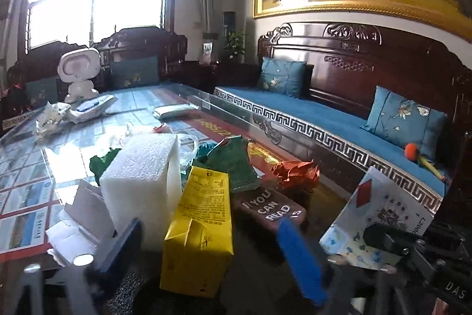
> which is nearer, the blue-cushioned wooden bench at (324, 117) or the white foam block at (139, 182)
The white foam block, by the look of it.
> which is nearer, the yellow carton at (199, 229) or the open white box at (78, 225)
The yellow carton, by the look of it.
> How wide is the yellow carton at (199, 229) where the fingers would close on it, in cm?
Approximately 3.7 centimeters.
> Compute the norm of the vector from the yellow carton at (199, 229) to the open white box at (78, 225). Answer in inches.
roughly 5.5 inches
